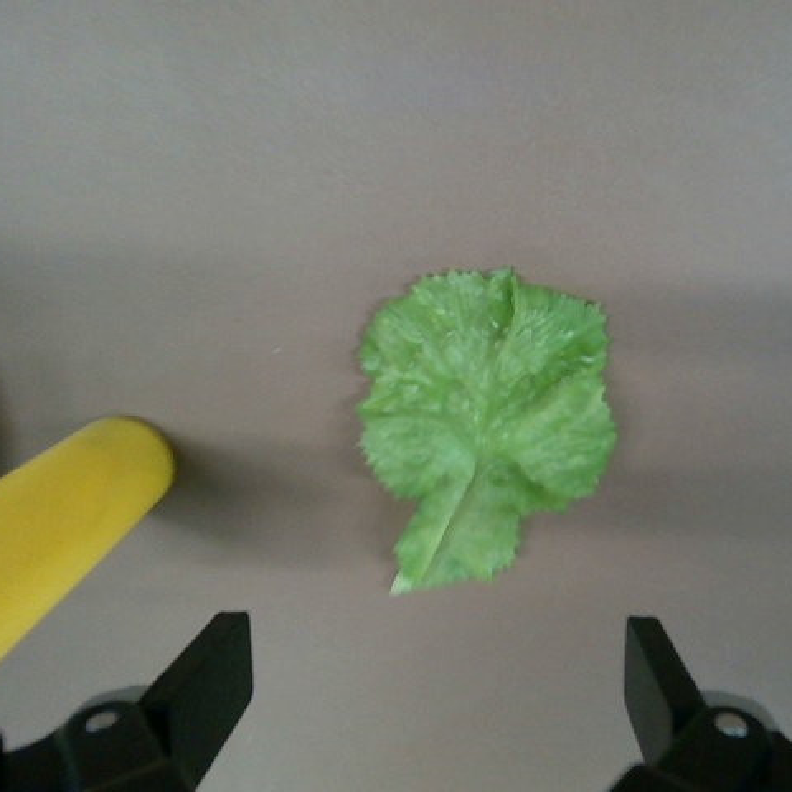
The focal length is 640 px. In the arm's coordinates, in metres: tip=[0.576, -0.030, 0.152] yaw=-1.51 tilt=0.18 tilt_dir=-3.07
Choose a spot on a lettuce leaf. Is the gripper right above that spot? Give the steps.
Lettuce leaf: pixel (484, 411)
Spot straight below the gripper: (457, 450)
Error right in the image: about 0.012 m
Error up in the image: about 0.016 m
Image right, in the arm's axes = (cos(yaw), sin(yaw)) = (cos(-1.51), sin(-1.51)) = (0.061, -0.998)
Image up, in the arm's axes = (-sin(yaw), cos(yaw)) = (0.998, 0.061)
Move = error right * image right + error up * image up = 0.012 * (0.061, -0.998) + 0.016 * (0.998, 0.061) = (0.017, -0.011) m
Goal = tip + move = (0.576, -0.030) + (0.017, -0.011) = (0.593, -0.041) m
Distance to move = sqrt(0.017^2 + (-0.011)^2) = 0.02025 m
Lined up (within 0.02 m)? 0.02025 >= 0.02, so no
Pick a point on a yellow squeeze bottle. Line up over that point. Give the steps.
Yellow squeeze bottle: pixel (40, 527)
Spot straight below the gripper: (457, 450)
Error right in the image: about -0.142 m
Error up in the image: about 0.001 m
Image right, in the arm's axes = (cos(yaw), sin(yaw)) = (cos(-1.51), sin(-1.51)) = (0.061, -0.998)
Image up, in the arm's axes = (-sin(yaw), cos(yaw)) = (0.998, 0.061)
Move = error right * image right + error up * image up = -0.142 * (0.061, -0.998) + 0.001 * (0.998, 0.061) = (-0.008, 0.142) m
Goal = tip + move = (0.576, -0.030) + (-0.008, 0.142) = (0.568, 0.112) m
Distance to move = sqrt((-0.008)^2 + 0.142^2) = 0.142 m
Lined up to begin with (within 0.02 m)? 0.142 >= 0.02, so no
